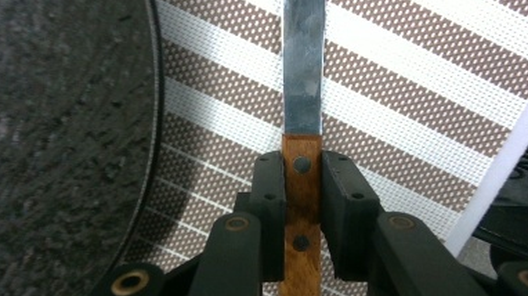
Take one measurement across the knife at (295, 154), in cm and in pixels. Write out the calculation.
Real size ≈ 1.2 cm
Opposite edges: (282, 154), (319, 155)
Size in the image = √((319 − 282)² + (155 − 154)²) = 37 px
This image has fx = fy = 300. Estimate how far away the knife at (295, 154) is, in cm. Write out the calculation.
Depth = focal length × real size / size in the image = 300 × 1.2 / 37 = 9.7 cm
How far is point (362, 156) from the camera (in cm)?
11.3
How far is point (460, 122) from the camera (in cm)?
10.9
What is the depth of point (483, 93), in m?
0.107
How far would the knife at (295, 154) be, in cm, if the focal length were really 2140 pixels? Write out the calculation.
Depth = focal length × real size / size in the image = 2140 × 1.2 / 37 = 69.4 cm
